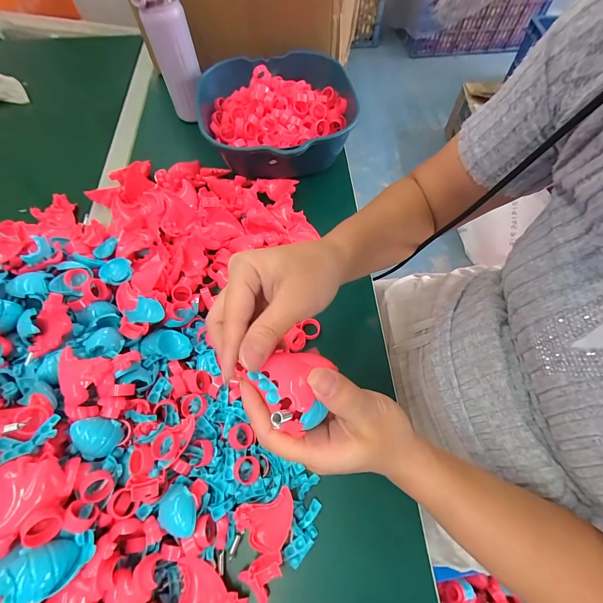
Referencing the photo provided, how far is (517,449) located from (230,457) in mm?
280

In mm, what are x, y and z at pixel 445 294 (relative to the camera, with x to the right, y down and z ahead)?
(199, -10, 430)

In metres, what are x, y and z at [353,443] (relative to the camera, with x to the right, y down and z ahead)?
(0.033, 0.091, 0.200)

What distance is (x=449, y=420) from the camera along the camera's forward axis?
352mm

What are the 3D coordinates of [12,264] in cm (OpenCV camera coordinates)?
(-33.6, -4.3, 36.2)

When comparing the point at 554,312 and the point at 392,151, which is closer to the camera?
the point at 554,312

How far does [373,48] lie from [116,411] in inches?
107.51

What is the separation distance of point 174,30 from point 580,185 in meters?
0.588

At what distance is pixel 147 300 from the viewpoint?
1.288 feet

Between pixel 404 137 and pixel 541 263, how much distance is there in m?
1.749

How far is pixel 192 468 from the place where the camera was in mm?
318

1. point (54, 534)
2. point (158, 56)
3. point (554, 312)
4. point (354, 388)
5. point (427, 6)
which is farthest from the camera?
point (427, 6)

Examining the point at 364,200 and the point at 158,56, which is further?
the point at 364,200

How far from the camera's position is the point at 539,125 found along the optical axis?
23.0 cm

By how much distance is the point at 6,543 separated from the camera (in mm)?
241

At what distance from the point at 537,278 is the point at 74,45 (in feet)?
3.462

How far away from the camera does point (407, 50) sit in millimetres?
2214

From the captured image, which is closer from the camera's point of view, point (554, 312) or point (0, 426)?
point (554, 312)

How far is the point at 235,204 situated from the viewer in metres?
0.487

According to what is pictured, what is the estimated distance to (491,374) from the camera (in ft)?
1.021

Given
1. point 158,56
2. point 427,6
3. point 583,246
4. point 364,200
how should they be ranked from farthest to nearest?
point 427,6 > point 364,200 > point 158,56 > point 583,246

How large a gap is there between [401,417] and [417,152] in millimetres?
1815

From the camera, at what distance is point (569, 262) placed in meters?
0.223
